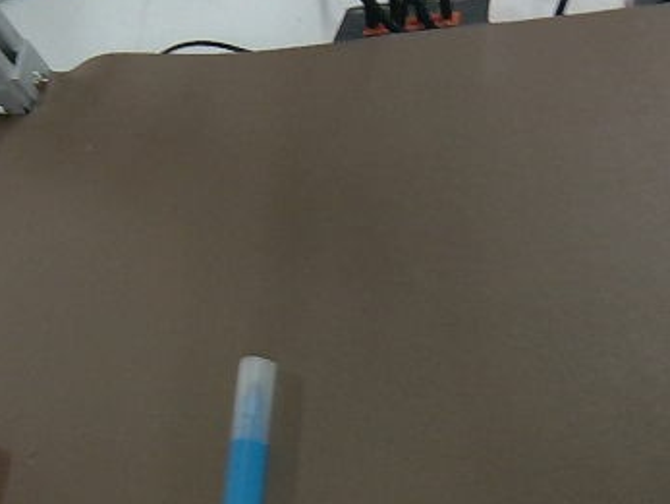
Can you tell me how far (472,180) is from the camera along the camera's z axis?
39.4 centimetres

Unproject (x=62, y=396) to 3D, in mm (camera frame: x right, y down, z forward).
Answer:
(-121, 65, 393)

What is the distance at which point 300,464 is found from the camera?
35.0cm

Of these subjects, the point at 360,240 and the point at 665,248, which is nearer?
the point at 665,248

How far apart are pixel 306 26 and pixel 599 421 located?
369mm

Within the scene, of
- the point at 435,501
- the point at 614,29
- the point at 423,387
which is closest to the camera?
the point at 435,501

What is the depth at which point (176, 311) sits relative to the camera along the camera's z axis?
0.399m

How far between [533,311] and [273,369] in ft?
0.358

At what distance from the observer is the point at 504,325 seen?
358 mm

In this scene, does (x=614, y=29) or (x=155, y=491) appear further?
(x=614, y=29)

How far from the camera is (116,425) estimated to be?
0.379 meters

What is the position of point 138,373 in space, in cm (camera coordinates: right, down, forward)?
(-8.7, 5.4, 38.9)

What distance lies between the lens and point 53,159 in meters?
0.461

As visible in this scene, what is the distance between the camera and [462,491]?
0.329 meters

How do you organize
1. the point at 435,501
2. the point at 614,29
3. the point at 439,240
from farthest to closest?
the point at 614,29, the point at 439,240, the point at 435,501

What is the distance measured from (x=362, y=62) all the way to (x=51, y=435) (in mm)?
228

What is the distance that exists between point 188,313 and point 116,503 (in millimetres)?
87

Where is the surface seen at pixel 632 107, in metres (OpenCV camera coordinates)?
(0.129, -0.063, 0.392)

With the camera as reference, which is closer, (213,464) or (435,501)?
(435,501)

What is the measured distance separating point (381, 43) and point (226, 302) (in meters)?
0.151

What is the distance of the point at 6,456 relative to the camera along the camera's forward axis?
0.385 metres

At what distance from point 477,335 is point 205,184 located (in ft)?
0.506

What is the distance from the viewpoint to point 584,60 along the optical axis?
411 mm
